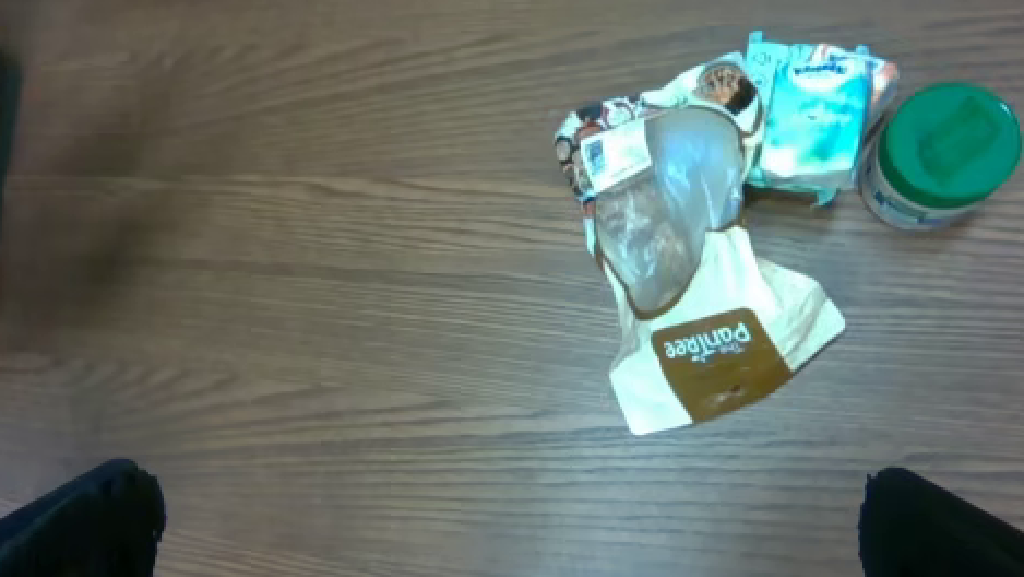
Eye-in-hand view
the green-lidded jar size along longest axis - 8.8 cm
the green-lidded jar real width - 6.2 cm
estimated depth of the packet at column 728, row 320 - 40.1 cm
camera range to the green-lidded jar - 37.2 cm
